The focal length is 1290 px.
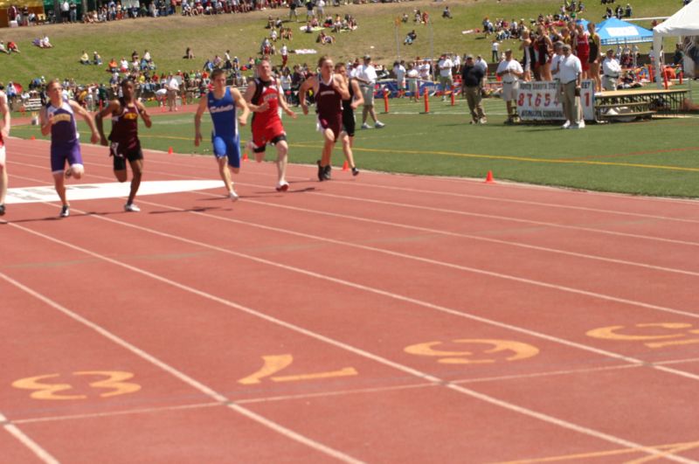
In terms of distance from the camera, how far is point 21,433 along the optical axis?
6.80m

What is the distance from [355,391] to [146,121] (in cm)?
1119

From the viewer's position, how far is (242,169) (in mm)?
24875

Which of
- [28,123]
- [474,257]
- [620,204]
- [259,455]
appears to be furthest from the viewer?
[28,123]

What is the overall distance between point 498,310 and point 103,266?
15.5ft

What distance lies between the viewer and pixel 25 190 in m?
22.6

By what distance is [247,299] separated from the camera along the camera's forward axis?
1082 cm

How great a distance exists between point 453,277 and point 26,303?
374 cm

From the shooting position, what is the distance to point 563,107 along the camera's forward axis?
30469mm

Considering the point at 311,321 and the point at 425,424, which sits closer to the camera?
the point at 425,424

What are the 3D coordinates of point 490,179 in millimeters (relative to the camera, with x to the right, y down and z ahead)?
(2195, -815, 20000)

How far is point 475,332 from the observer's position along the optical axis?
9148mm

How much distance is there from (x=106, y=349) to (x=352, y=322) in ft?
6.14

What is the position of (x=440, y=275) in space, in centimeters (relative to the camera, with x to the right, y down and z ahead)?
(83, 40, 1167)

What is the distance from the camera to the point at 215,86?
58.5 ft

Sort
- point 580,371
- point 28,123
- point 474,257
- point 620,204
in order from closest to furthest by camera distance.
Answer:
point 580,371 < point 474,257 < point 620,204 < point 28,123

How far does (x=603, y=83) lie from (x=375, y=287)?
98.2 ft

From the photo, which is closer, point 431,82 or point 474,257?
point 474,257

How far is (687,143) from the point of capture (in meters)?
23.6

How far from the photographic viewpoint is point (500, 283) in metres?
11.1

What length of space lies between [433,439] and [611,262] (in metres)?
5.95

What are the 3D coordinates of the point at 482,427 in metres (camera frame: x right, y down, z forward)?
(0.69, 1.01, 6.66)
